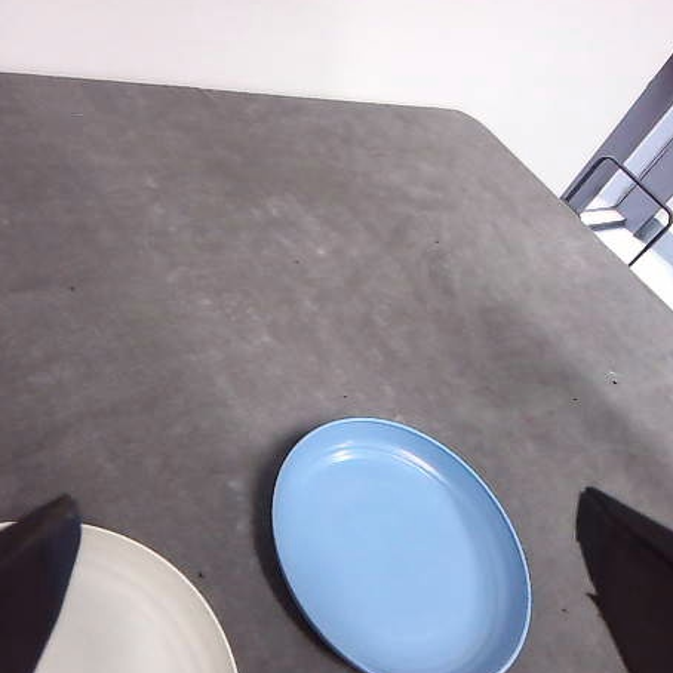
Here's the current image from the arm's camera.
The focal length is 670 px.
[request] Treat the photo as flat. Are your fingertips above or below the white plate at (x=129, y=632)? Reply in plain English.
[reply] The fingertips appear above the white plate at (x=129, y=632) in the photo.
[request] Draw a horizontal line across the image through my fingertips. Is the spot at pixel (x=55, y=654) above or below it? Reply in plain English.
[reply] The spot at pixel (x=55, y=654) appears below the fingertips in the image.
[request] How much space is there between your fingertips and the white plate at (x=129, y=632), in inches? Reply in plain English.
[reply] 11.4 inches, roughly.
